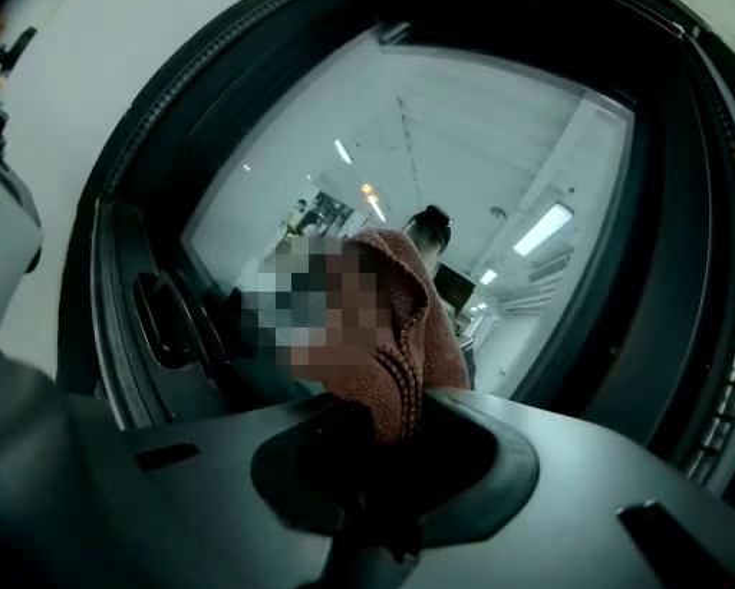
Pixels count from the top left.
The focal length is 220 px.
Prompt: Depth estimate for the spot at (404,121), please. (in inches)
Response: I'd estimate 79.4 in.

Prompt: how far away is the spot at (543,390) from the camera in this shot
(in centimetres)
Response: Roughly 15.7 cm from the viewpoint.

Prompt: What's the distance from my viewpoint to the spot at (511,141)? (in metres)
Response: It's 1.318 m away.

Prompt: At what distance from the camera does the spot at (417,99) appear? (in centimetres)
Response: About 161.1 cm from the camera.

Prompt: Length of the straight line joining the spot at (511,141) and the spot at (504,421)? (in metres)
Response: Close to 2.165 m.

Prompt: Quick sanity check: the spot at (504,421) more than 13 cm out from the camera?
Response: Nope.

